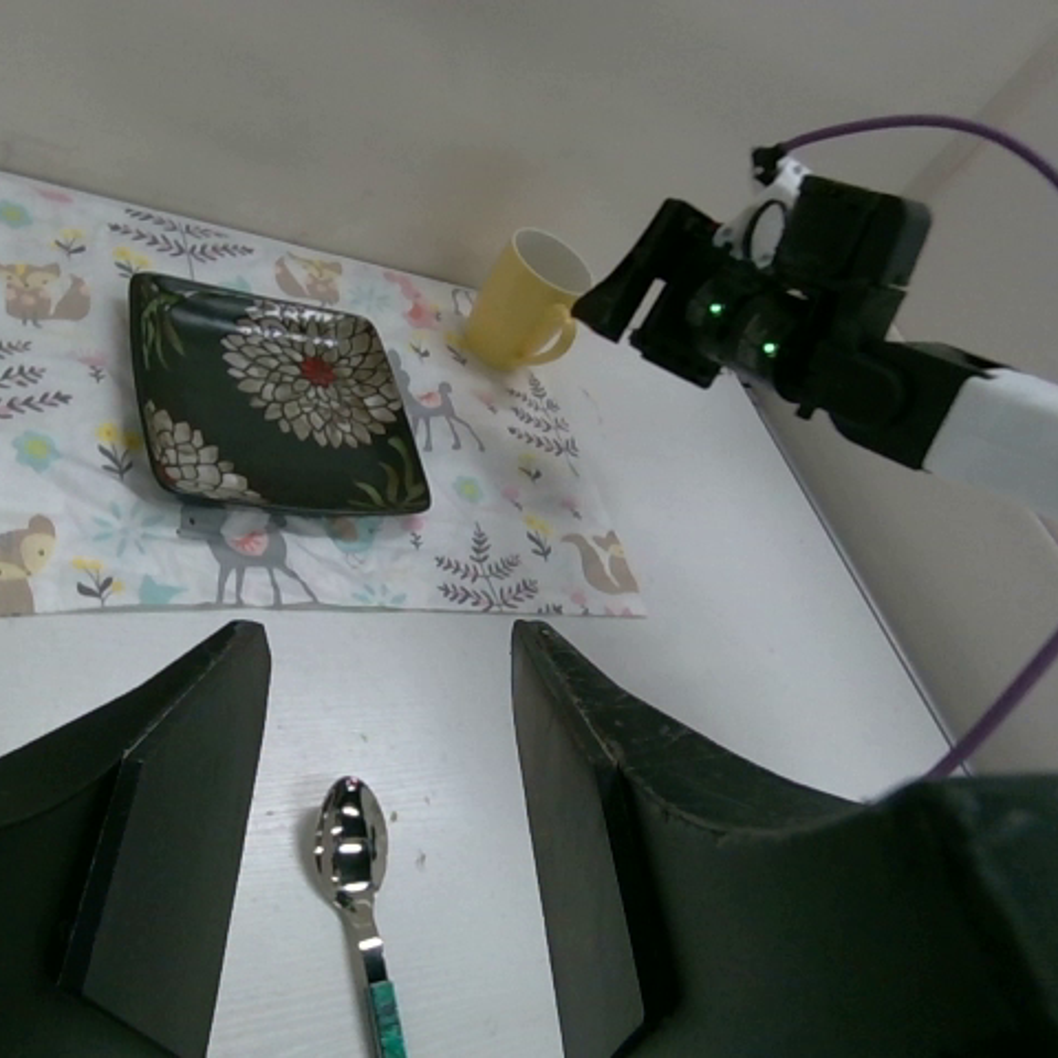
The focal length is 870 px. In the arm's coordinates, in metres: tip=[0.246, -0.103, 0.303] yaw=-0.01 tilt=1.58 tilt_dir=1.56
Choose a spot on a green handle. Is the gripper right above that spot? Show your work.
Green handle: at (380, 992)
Going straight down, the gripper lands at: (86, 993)
Gap right in the picture ≈ 0.130 m
Gap up in the picture ≈ 0.009 m
Picture right, in the arm's axes = (cos(yaw), sin(yaw)) = (cos(-0.01), sin(-0.01)) = (1.000, -0.010)
Picture up, in the arm's axes = (-sin(yaw), cos(yaw)) = (0.010, 1.000)
Move = gap right * picture right + gap up * picture up = 0.130 * (1.000, -0.010) + 0.009 * (0.010, 1.000) = (0.130, 0.008) m
New position = tip + move = (0.246, -0.103) + (0.130, 0.008) = (0.376, -0.095) m
Length of the move = sqrt(0.130^2 + 0.008^2) = 0.130 m
Lined up (within 0.02 m)? 0.130 >= 0.02, so no
